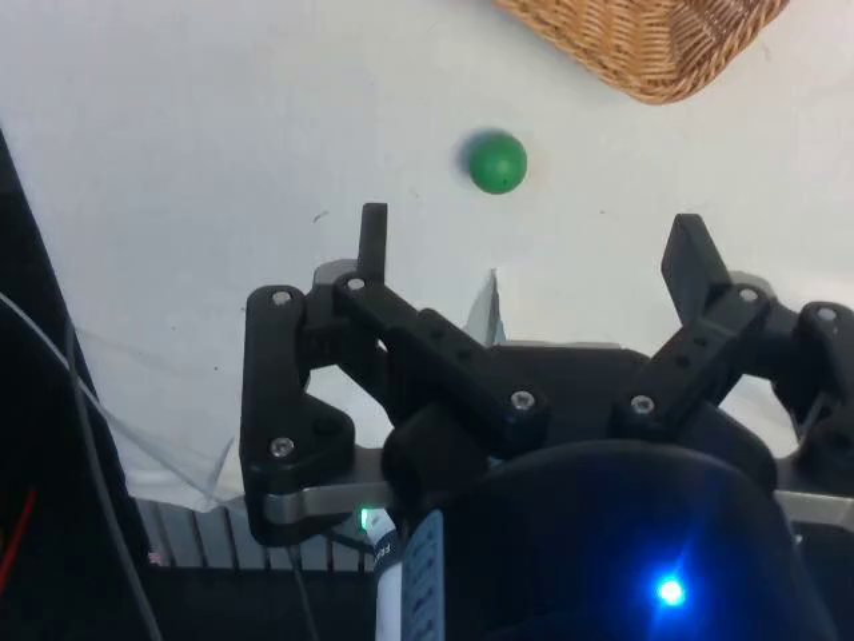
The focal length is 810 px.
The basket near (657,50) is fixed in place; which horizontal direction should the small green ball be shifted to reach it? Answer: right
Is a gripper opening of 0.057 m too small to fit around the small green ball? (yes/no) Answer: No.
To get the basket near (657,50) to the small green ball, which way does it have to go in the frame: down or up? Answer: down
